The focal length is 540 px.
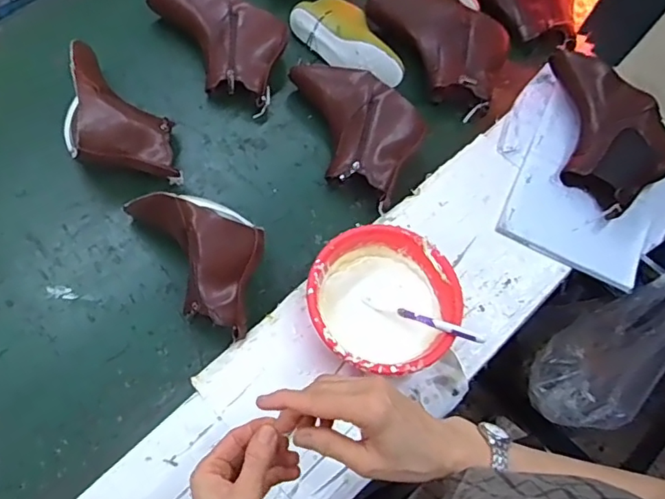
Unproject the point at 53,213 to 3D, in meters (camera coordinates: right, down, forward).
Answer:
(-0.420, -0.055, 0.786)

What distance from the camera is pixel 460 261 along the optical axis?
31.72 inches

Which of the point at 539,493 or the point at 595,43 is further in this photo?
the point at 595,43

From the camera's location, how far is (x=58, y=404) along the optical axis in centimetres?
66.9

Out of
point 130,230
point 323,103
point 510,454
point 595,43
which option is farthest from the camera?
point 595,43

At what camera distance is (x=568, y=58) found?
0.904 m

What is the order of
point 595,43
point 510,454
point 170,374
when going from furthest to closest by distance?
point 595,43 → point 170,374 → point 510,454

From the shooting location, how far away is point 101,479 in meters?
0.606

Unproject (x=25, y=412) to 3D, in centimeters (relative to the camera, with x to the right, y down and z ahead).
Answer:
(-39.7, 20.9, 66.0)

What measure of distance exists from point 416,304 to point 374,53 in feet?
1.410

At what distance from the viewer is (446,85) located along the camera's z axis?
0.918 metres

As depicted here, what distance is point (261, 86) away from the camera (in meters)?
0.884

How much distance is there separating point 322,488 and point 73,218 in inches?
20.65

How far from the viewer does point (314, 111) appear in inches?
35.45

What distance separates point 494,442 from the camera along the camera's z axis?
44.0cm

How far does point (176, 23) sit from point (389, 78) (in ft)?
1.234

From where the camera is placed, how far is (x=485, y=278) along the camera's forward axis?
79.7cm

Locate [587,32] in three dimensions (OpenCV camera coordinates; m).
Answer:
(0.428, -0.366, 0.980)

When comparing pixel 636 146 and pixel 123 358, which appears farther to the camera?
pixel 636 146

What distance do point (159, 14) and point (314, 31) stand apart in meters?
0.272

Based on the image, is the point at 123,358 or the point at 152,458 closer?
the point at 152,458

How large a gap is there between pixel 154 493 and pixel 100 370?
7.22 inches

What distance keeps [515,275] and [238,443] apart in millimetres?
499
